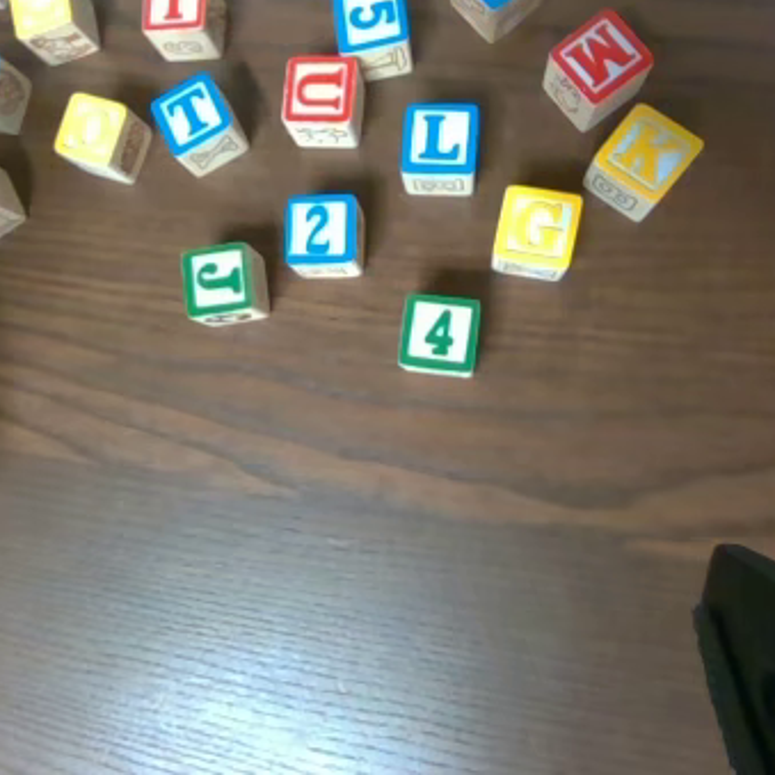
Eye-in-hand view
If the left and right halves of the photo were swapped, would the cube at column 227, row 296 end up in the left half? No.
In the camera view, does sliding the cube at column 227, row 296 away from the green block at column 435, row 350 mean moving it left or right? Left.
